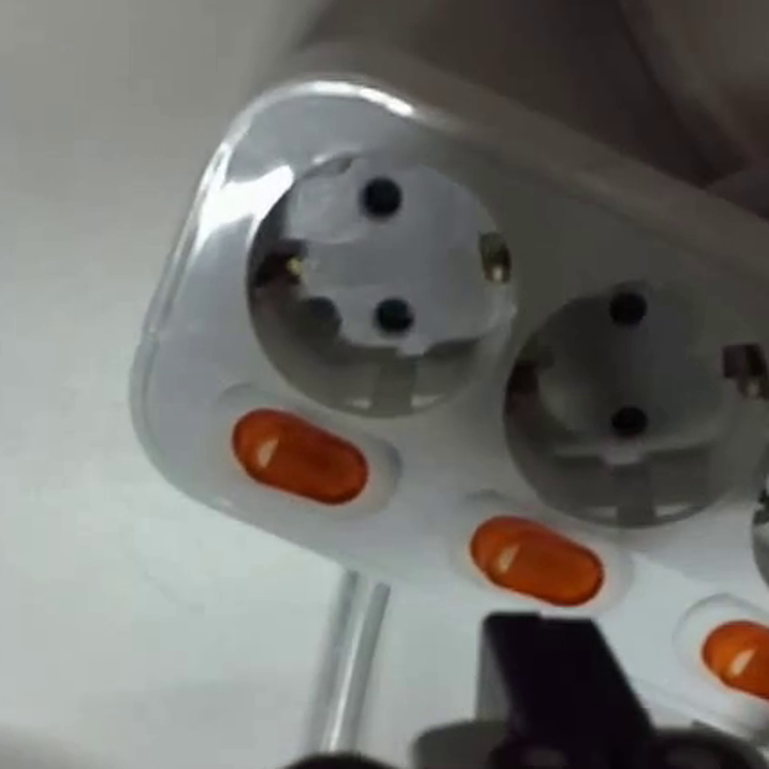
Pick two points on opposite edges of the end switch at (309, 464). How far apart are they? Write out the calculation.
Physical size ~ 2.3 cm
Opposite edges: (232, 427), (363, 490)
Size in the image = sqrt((363 - 232)**2 + (490 - 427)**2) = 145 px
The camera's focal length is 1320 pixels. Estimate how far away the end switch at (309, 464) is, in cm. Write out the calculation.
Depth = focal length * physical size / size in the image = 1320 * 2.3 / 145 = 20.9 cm
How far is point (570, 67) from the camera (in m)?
0.230
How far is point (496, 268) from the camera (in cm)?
19.3
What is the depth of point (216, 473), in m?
0.212
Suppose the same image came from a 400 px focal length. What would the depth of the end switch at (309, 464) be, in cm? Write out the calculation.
Depth = focal length * physical size / size in the image = 400 * 2.3 / 145 = 6.3 cm
